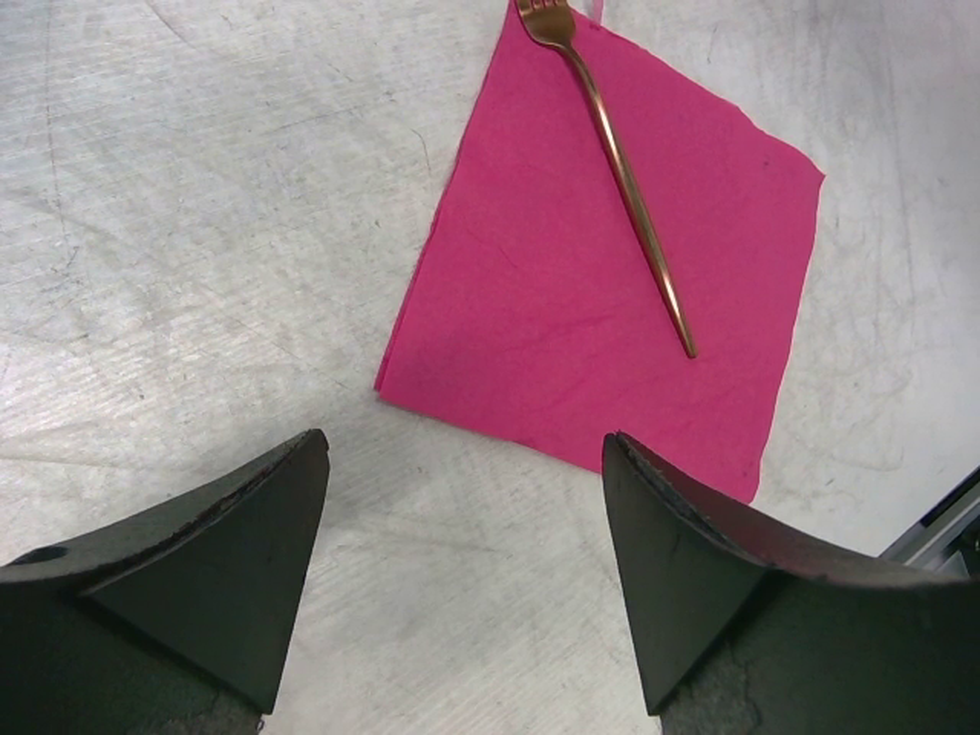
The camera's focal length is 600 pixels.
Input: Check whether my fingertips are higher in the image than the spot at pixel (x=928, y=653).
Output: Yep
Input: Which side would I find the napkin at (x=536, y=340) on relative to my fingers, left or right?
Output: Right
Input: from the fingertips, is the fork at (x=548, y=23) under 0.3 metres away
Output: Yep
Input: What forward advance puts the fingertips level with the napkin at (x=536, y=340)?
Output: 0.095 metres
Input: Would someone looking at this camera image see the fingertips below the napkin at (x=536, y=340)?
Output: Yep
